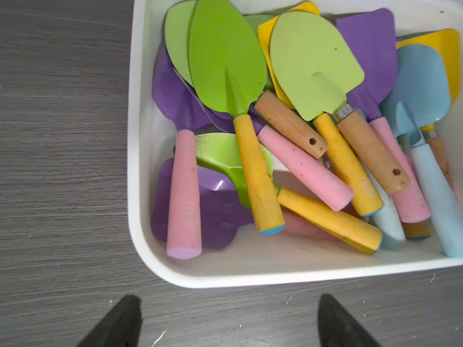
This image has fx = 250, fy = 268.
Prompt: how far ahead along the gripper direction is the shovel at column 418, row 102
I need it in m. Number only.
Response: 0.176

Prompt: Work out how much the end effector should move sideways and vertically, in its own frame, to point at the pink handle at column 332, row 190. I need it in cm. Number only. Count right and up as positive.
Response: [9.5, -2.3]

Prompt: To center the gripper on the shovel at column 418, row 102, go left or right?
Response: right

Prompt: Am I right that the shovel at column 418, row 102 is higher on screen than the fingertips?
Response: yes

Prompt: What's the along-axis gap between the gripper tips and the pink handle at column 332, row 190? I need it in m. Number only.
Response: 0.121

